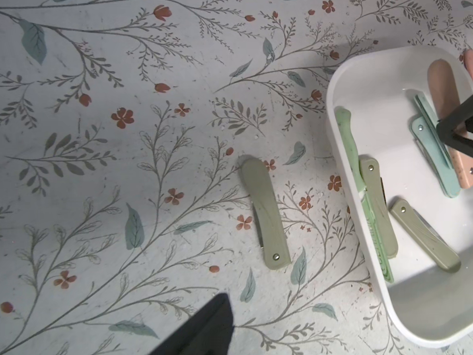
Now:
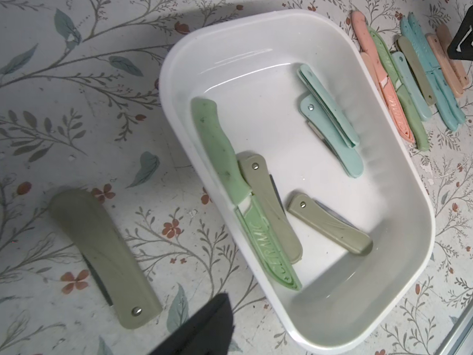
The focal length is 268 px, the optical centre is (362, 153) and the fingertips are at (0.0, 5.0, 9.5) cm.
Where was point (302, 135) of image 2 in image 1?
[410, 150]
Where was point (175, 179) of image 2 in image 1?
[313, 165]
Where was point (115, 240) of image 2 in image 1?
[272, 200]
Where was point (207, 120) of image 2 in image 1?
[342, 124]
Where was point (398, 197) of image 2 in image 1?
out of view
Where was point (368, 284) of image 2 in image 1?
[451, 301]
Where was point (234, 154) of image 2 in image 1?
[357, 155]
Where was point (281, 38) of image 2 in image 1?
[406, 67]
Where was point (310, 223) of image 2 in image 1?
[406, 228]
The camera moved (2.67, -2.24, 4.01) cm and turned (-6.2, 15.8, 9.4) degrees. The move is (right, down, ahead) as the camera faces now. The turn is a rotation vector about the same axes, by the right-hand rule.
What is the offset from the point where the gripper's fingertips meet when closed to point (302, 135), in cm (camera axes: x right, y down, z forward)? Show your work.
Match in image 1: (410, 150)
Lens distortion: small
Corrected for the turn = (410, 150) rotated by (6.2, -15.8, -9.4) degrees = (332, 119)
Disparity in x = 332 - 302 = 30 px
Pixels from centre = 332 - 362 = -30 px
Depth = (focal length * move right - pixels from centre * move ahead) / disparity = (268 * 2.67 - (-30) * 4.01) / 30 = (715.56 - (-120.3)) / 30 = 835.86 / 30 = 27.9 cm
Right of the camera = (x - centre x) * depth / focal length = (302 - 362) * 27.9 / 268 = -6.2 cm
Down from the camera = (y - centre y) * depth / focal length = (135 - 153) * 27.9 / 268 = -1.9 cm
From the fingertips = (right, down, depth) - fingertips = (-6.2, -1.9, 27.9) - (0.0, 5.0, 9.5) = (-6.2, -6.9, 18.4) cm
If I closed now, would that point be between the fingertips? no
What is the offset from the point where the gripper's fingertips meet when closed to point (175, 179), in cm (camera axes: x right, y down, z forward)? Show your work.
Match in image 1: (313, 165)
Lens distortion: small
Corrected for the turn = (313, 165) rotated by (6.2, -15.8, -9.4) degrees = (231, 151)
Disparity in x = 231 - 175 = 56 px
Pixels from centre = 231 - 362 = -131 px
Depth = (focal length * move right - pixels from centre * move ahead) / disparity = (268 * 2.67 - (-131) * 4.01) / 56 = (715.56 - (-525.31)) / 56 = 1240.87 / 56 = 22.2 cm
Right of the camera: about -15.5 cm
Down from the camera: about 1.9 cm
From the fingertips = (right, down, depth) - fingertips = (-15.5, 1.9, 22.2) - (0.0, 5.0, 9.5) = (-15.5, -3.1, 12.7) cm
If I closed now, would that point be between the fingertips? no
